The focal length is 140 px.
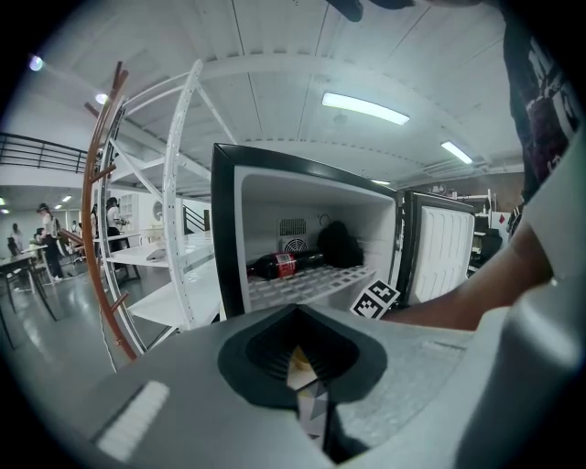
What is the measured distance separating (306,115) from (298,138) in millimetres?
768

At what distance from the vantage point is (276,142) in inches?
107.10

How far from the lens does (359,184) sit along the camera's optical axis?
22.3 centimetres

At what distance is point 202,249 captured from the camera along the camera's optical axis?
647 mm

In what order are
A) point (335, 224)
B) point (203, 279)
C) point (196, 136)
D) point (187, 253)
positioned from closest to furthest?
point (335, 224) < point (187, 253) < point (196, 136) < point (203, 279)

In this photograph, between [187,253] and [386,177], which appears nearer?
[187,253]

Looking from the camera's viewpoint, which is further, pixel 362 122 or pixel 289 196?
pixel 362 122

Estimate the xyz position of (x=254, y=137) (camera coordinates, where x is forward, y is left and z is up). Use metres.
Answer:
(2.557, 0.867, 2.111)

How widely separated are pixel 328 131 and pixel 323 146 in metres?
0.551

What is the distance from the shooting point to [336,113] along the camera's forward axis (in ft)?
5.739

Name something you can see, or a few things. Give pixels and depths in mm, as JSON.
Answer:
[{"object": "dark bottle", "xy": [280, 265], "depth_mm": 305}]

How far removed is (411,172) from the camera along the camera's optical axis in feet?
11.535

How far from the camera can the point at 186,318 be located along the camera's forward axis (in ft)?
1.476

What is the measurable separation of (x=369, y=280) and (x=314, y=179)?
36.2 centimetres

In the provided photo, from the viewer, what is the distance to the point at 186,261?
499 millimetres

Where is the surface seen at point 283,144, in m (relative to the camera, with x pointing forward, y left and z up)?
(2.793, 0.247, 2.071)

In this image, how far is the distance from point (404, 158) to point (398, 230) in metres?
4.241

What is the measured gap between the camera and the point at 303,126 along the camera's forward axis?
7.209 ft
